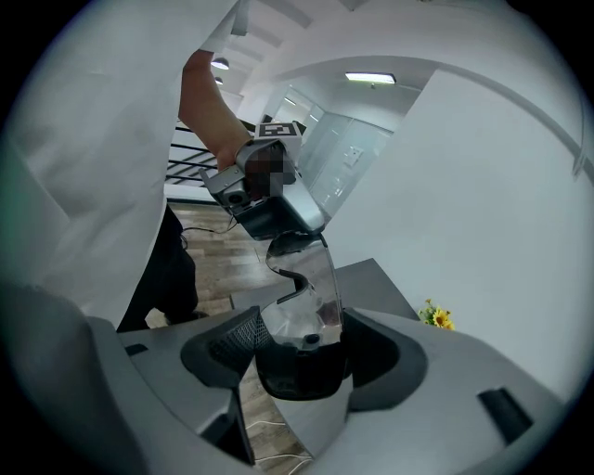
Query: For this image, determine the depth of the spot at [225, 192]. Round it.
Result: approx. 0.16 m
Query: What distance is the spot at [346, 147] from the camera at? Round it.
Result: approx. 2.88 m
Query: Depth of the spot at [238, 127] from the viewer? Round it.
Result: approx. 0.17 m
